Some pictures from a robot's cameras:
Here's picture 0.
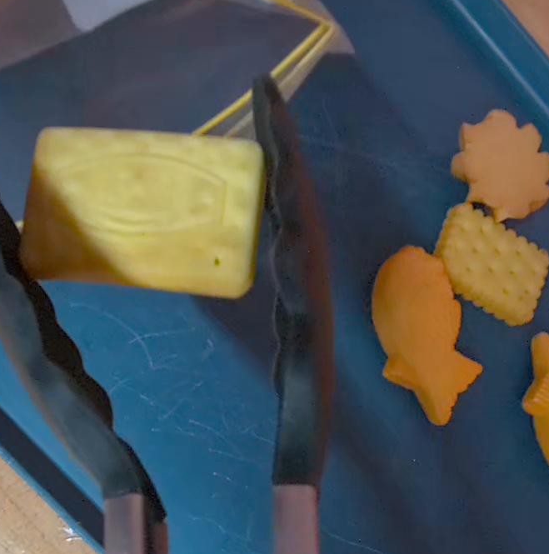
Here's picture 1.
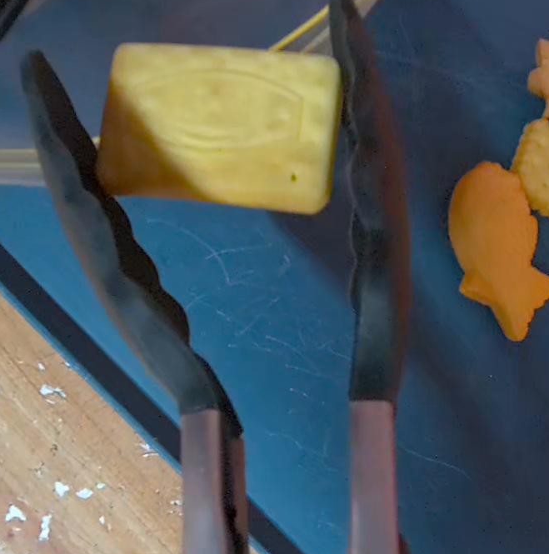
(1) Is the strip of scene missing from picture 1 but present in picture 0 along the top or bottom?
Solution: top
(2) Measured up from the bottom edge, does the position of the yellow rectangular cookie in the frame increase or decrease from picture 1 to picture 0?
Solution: decrease
